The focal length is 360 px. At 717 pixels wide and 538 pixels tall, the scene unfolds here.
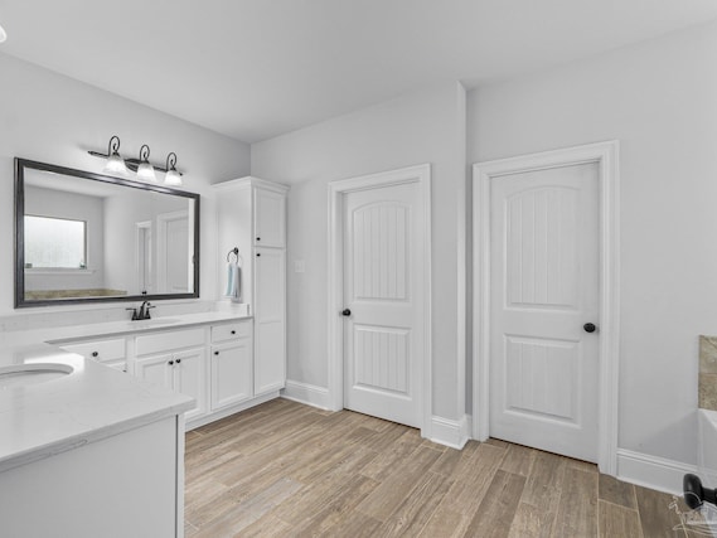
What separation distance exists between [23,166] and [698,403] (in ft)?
14.3

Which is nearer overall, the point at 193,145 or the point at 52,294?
the point at 52,294

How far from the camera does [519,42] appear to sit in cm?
228

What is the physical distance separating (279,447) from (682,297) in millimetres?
2677

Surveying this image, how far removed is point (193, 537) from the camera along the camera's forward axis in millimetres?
1672

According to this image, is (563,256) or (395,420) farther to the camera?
(395,420)

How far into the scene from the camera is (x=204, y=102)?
2958 mm

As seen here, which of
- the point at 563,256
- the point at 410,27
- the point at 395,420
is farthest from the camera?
the point at 395,420

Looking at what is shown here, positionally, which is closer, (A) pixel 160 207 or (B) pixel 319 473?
(B) pixel 319 473

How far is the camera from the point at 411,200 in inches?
117

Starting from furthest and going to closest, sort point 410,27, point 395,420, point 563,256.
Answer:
1. point 395,420
2. point 563,256
3. point 410,27

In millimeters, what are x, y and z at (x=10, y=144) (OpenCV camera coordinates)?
(-2270, -814, 2259)

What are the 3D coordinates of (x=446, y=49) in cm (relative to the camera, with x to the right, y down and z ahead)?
(56, -139, 234)

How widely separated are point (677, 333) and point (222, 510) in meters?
2.71

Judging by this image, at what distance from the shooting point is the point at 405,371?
3.01m

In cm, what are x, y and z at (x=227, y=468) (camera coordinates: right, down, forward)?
(-84, 127, 228)

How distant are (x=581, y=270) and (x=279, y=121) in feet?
9.05

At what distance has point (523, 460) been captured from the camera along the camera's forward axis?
2465 millimetres

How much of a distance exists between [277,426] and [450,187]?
2.31 metres

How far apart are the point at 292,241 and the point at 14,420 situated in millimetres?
2810

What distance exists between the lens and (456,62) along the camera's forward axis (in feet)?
8.12

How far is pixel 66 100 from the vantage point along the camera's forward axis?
252cm

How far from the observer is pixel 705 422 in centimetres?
201
